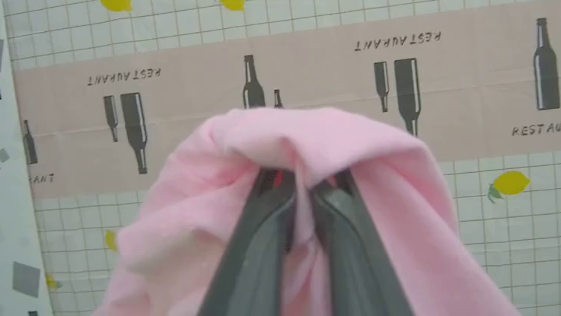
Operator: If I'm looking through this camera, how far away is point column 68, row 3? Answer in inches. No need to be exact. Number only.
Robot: 32
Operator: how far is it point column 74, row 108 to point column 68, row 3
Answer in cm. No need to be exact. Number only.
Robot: 24
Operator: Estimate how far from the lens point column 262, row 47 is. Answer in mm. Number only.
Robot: 781
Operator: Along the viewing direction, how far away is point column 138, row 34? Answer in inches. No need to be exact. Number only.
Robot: 32
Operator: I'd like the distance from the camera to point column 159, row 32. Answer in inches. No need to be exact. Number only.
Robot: 32
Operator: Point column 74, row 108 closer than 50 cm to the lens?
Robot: No
